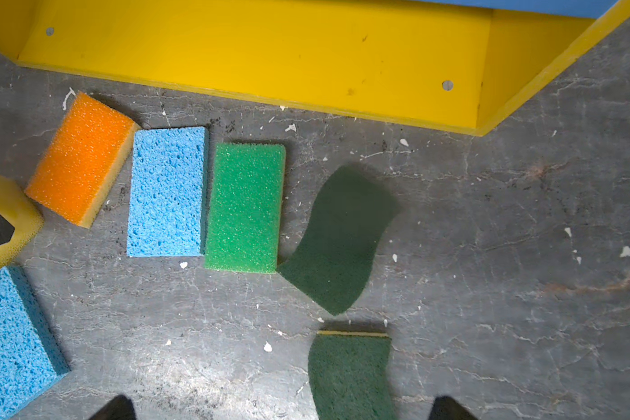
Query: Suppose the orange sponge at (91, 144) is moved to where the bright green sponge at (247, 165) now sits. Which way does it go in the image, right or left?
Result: right
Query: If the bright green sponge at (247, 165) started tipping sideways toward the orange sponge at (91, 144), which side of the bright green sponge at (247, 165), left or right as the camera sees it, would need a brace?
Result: left
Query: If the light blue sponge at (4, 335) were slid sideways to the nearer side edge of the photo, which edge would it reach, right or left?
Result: left
